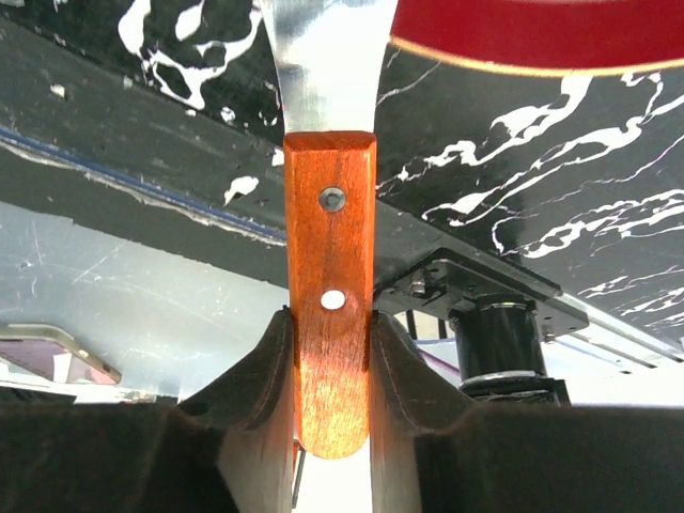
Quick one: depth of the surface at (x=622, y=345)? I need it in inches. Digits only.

19

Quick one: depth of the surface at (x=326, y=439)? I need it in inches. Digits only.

6

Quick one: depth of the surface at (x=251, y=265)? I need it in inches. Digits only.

12

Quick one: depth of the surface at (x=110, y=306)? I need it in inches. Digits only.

15

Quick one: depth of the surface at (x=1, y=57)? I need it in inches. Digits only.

7

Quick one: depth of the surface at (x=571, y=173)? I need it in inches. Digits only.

9

